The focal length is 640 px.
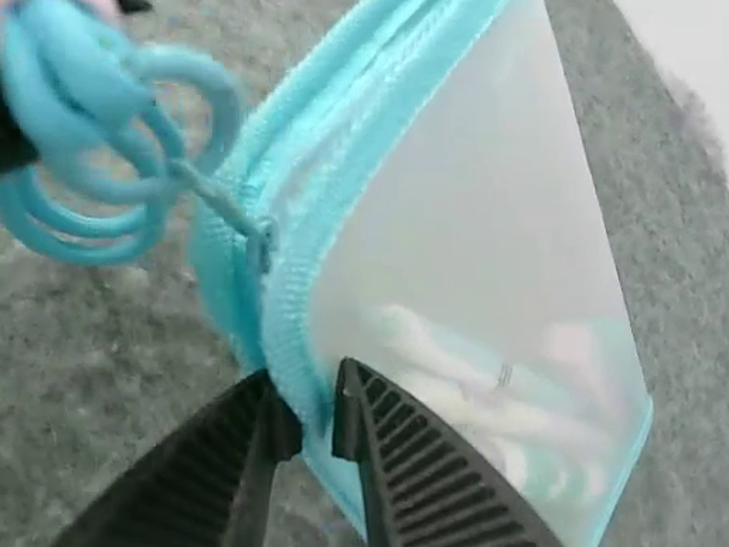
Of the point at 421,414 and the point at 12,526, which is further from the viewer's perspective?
the point at 12,526

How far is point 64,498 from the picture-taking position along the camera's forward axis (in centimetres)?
18.4

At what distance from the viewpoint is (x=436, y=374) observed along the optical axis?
19.6cm

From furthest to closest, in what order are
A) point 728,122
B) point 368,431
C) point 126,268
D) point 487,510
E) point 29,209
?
point 728,122, point 126,268, point 29,209, point 368,431, point 487,510

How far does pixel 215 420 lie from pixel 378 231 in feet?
0.292

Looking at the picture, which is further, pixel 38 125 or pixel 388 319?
pixel 388 319

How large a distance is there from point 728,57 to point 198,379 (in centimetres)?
39.7

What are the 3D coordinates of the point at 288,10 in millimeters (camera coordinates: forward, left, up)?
(271, 32, 112)

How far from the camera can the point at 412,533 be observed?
87mm

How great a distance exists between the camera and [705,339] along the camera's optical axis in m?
0.331

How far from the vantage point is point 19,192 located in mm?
146

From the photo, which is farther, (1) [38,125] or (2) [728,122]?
(2) [728,122]

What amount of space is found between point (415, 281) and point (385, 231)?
1.8cm

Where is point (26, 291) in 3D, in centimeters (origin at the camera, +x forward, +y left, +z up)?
(19.6, 10.3, -0.5)

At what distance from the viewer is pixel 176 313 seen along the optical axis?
212 mm

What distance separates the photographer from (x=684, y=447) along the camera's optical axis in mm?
293

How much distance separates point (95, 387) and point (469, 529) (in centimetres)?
14.6

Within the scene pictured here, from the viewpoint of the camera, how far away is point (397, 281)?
0.615 feet

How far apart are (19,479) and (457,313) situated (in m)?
0.137

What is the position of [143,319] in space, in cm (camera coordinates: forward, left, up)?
(20.7, 7.1, -1.5)

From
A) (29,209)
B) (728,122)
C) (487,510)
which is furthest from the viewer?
(728,122)

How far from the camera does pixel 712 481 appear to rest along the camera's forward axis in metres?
0.292

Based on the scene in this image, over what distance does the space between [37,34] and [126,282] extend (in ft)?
0.405
